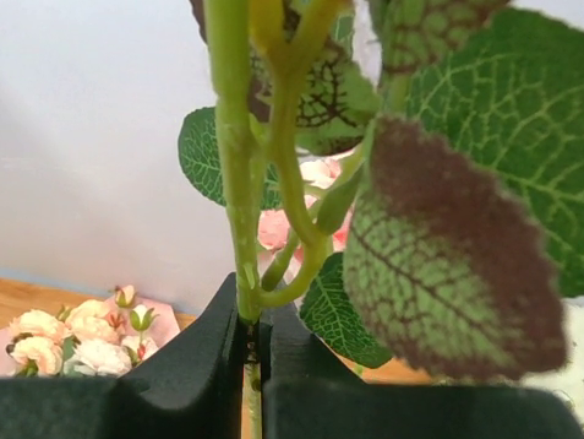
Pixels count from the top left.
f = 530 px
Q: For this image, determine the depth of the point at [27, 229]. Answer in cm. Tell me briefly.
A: I'd estimate 74.9 centimetres.
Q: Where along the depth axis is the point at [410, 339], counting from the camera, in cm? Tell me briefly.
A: I'd say 8.0 centimetres.
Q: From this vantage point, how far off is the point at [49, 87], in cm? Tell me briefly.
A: It's about 58.9 centimetres away.
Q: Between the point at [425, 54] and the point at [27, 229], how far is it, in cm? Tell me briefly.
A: I get 78.8 centimetres.
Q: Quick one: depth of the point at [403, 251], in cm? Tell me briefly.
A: Around 8.0 centimetres.
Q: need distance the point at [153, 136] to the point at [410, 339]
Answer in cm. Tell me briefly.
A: Looks like 56.2 centimetres.
